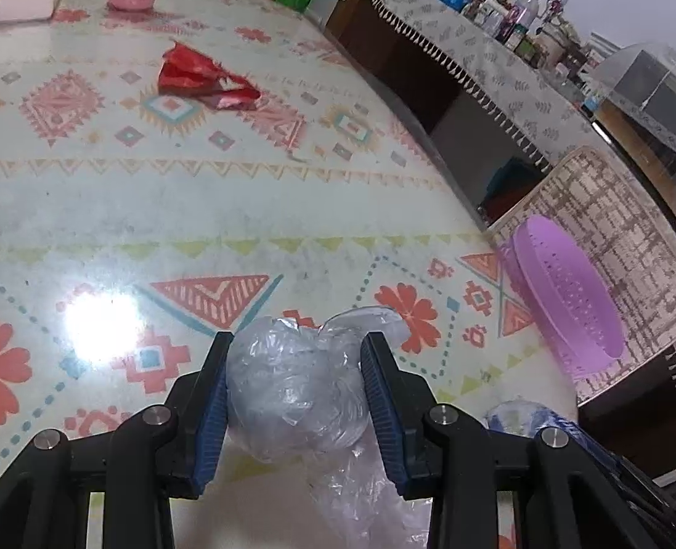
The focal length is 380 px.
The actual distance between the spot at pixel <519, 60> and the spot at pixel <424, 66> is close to 0.626m.
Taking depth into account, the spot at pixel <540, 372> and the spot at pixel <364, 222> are 0.200m apart.
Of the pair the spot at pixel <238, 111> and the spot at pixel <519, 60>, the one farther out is the spot at pixel <519, 60>.
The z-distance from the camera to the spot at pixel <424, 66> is 1.457m.
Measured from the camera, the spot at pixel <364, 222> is 0.286m away.
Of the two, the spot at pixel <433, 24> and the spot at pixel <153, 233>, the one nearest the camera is the spot at pixel <153, 233>.
